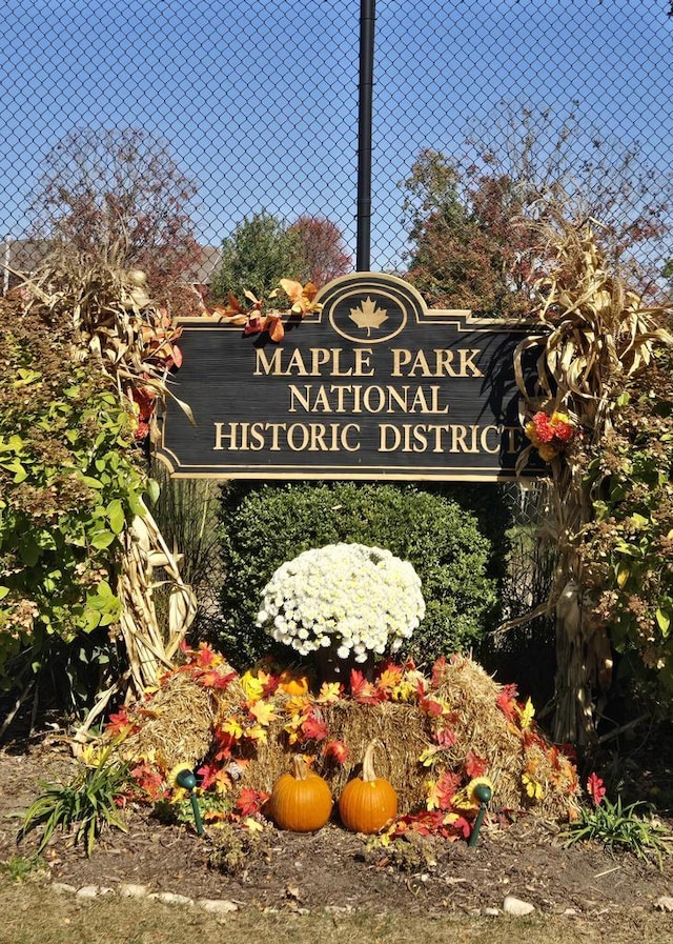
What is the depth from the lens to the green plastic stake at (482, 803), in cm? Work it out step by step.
Opposite edges: (481, 783), (475, 846)
True size across the line of sight ≈ 21.2 cm
Apparent size = √((481 - 475)² + (846 - 783)²) = 63 px
Focal length ≈ 930 px
Depth = focal length · true size / apparent size = 930 · 21.2 / 63 = 313.0 cm
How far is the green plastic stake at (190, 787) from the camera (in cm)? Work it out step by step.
Opposite edges: (187, 768), (198, 835)
True size across the line of sight ≈ 22.8 cm
Apparent size = √((198 - 187)² + (835 - 768)²) = 68 px
Depth = focal length · true size / apparent size = 930 · 22.8 / 68 = 311.8 cm
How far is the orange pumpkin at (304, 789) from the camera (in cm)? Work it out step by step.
Opposite edges: (298, 754), (298, 833)
True size across the line of sight ≈ 27.3 cm
Apparent size = 833 - 754 = 79 px
Depth = focal length · true size / apparent size = 930 · 27.3 / 79 = 321.4 cm
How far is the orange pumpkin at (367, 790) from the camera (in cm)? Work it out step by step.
Opposite edges: (370, 742), (370, 835)
True size across the line of sight ≈ 32.4 cm
Apparent size = 835 - 742 = 93 px
Depth = focal length · true size / apparent size = 930 · 32.4 / 93 = 324.0 cm
